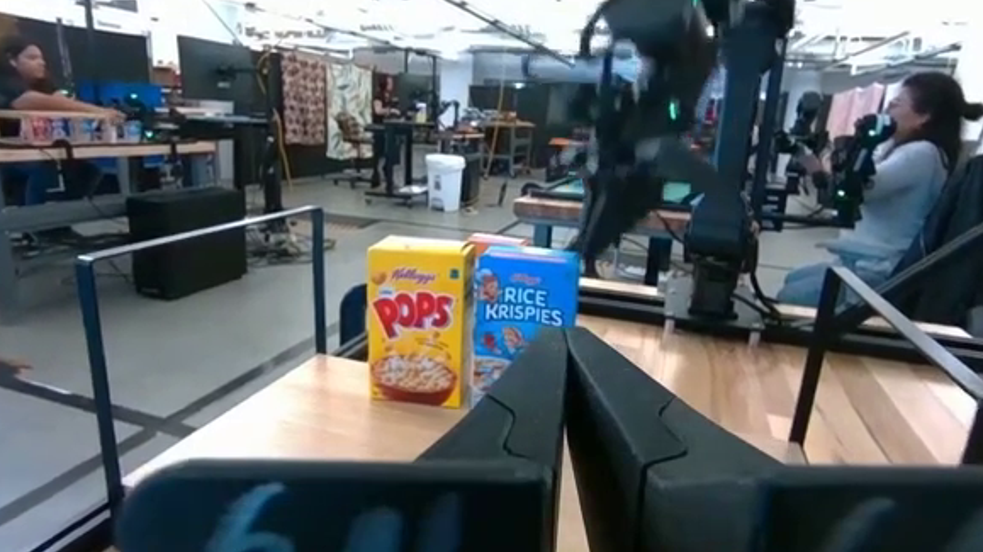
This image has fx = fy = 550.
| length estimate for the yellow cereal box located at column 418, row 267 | 12.3 centimetres |
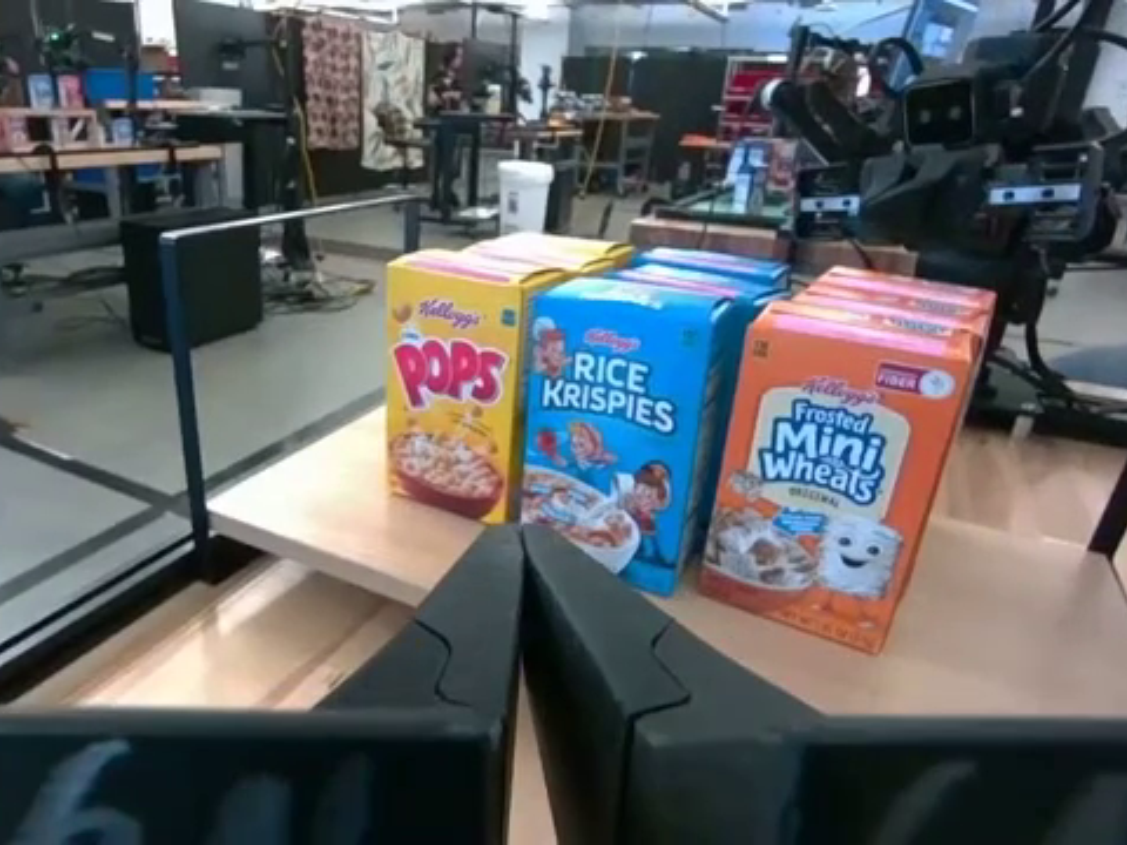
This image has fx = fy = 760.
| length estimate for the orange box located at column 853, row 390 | 12.3 centimetres |
